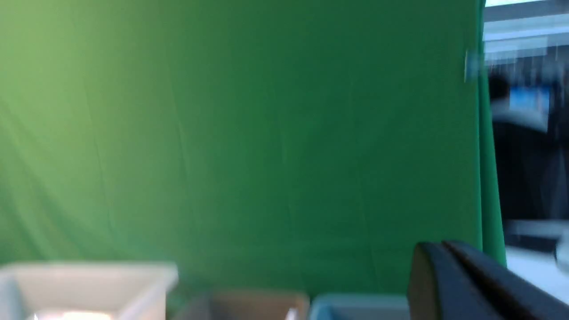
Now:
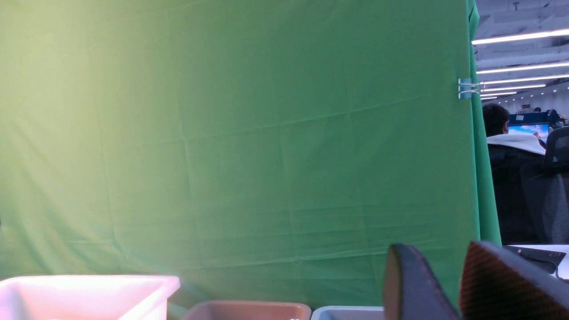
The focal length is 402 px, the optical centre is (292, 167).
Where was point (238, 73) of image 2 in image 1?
[234, 54]
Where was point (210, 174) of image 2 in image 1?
[206, 160]
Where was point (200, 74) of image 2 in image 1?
[193, 55]
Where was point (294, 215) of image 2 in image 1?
[292, 203]
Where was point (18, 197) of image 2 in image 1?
[10, 181]
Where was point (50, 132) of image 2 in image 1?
[39, 116]
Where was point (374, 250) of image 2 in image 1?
[374, 239]
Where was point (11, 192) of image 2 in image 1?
[2, 177]
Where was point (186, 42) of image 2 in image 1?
[178, 21]
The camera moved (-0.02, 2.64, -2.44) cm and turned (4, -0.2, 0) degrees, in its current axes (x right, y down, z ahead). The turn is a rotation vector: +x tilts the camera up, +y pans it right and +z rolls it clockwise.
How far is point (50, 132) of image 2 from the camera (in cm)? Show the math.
Match in image 1: (39, 116)
Lens distortion: small
Corrected for the turn = (39, 116) rotated by (-4, 0.2, 0) degrees = (43, 144)
Disparity in y = 144 - 132 = 12 px
Pixels from centre = 144 - 167 = -23 px
Depth = (focal length × move down - pixels from centre × move ahead) / disparity = (402 × 2.64 - (-23) × (-2.44)) / 12 = (1061.28 - 56.12) / 12 = 1005.16 / 12 = 83.8 cm
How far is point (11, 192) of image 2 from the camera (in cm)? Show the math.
Match in image 1: (2, 177)
Lens distortion: small
Corrected for the turn = (2, 177) rotated by (-4, 0.2, 0) degrees = (3, 205)
Disparity in y = 205 - 192 = 13 px
Pixels from centre = 205 - 167 = 38 px
Depth = (focal length × move down - pixels from centre × move ahead) / disparity = (402 × 2.64 - 38 × (-2.44)) / 13 = (1061.28 - (-92.72)) / 13 = 1154 / 13 = 88.8 cm
